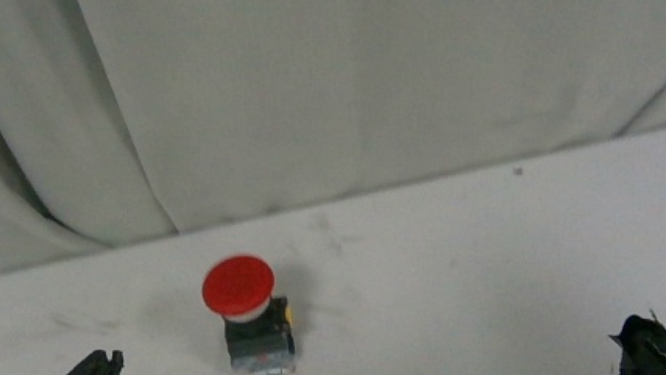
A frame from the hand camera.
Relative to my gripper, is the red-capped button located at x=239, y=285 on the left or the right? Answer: I'd say left.
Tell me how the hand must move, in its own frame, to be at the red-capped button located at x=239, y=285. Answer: Shift 0.037 m left, 0.122 m down and 0.183 m forward.
